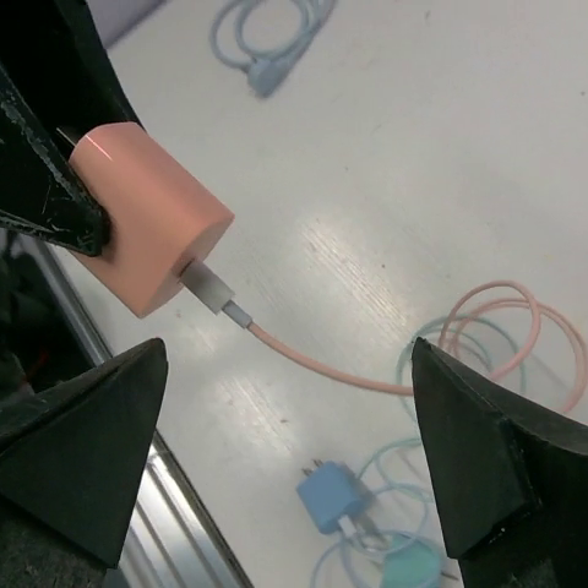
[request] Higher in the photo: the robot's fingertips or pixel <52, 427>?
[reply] the robot's fingertips
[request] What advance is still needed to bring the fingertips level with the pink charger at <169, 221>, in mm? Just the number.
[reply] 21
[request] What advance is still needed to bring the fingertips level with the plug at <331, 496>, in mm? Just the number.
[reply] 44
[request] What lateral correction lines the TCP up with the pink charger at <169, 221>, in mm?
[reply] left: 33
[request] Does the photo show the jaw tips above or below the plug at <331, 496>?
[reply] above
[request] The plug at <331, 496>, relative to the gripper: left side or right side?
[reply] right
